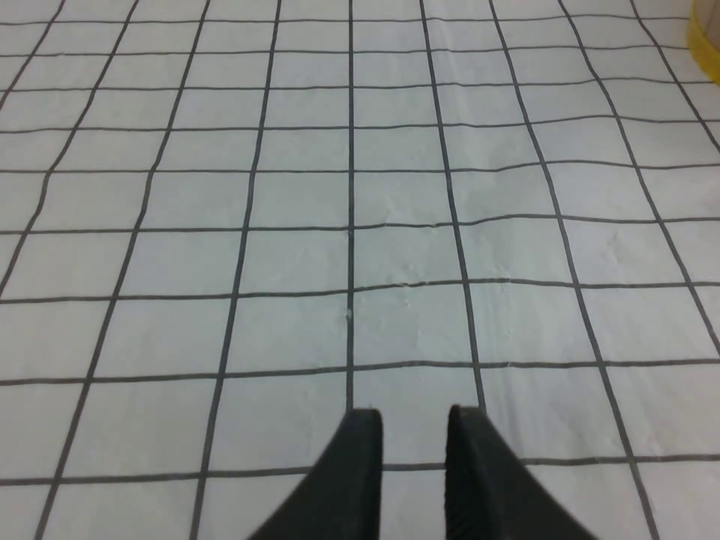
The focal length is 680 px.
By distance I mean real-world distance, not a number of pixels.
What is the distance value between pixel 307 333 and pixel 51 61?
0.26 m

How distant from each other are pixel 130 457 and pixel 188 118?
200 mm

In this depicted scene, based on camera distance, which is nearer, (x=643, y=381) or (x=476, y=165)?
(x=643, y=381)

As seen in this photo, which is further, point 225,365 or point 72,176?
point 72,176

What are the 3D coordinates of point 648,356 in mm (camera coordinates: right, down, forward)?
(113, 34, 261)

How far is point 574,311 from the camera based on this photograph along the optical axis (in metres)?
0.28

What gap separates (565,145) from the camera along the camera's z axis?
355 millimetres

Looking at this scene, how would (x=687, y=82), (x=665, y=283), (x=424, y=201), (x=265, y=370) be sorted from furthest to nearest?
1. (x=687, y=82)
2. (x=424, y=201)
3. (x=665, y=283)
4. (x=265, y=370)

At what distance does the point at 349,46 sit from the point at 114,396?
10.49 inches

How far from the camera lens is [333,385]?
0.25m

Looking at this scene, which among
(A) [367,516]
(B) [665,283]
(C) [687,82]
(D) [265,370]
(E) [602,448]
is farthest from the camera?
(C) [687,82]

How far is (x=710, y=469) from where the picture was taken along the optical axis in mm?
228

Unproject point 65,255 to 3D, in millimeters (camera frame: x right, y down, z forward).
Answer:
(-127, -6, 301)

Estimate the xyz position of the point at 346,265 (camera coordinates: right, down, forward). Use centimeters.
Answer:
(-0.6, -0.2, 29.6)

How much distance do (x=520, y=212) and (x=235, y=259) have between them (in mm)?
134

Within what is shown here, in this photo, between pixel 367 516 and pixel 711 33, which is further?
pixel 711 33

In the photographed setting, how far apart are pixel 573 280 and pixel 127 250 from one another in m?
0.20

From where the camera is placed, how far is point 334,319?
27.4cm

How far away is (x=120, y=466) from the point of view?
231mm

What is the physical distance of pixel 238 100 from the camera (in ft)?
1.26

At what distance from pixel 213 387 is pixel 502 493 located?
183mm

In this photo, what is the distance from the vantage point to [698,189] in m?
0.33

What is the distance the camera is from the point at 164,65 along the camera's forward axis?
0.41 m
